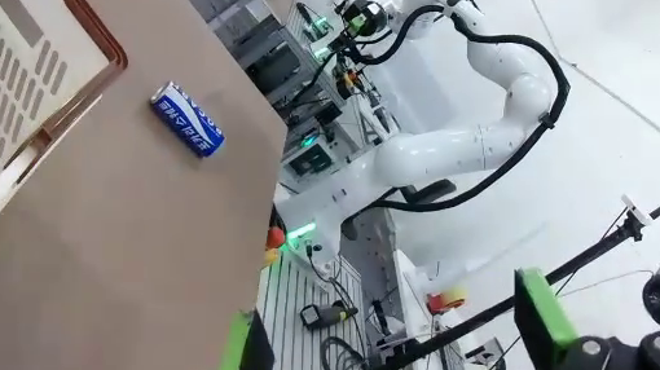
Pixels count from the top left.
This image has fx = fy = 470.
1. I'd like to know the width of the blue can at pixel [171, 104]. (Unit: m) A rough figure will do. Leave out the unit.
0.06
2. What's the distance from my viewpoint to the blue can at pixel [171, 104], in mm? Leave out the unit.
740
